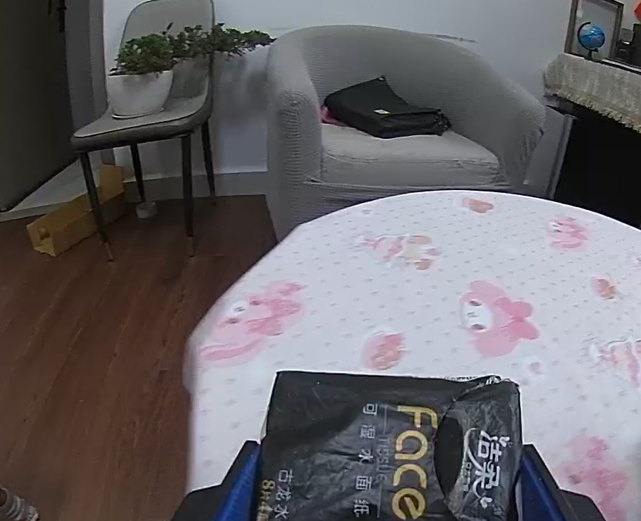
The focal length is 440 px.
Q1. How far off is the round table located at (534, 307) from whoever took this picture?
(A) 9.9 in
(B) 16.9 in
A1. (A) 9.9 in

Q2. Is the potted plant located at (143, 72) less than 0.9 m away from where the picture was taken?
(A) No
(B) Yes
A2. (A) No

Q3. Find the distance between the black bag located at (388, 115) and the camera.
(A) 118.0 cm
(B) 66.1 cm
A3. (A) 118.0 cm

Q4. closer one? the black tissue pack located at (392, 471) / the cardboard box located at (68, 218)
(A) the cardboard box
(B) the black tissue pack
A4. (B) the black tissue pack

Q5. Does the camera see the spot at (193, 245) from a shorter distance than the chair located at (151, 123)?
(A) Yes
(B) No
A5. (B) No

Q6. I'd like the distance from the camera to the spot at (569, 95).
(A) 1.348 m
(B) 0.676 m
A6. (A) 1.348 m

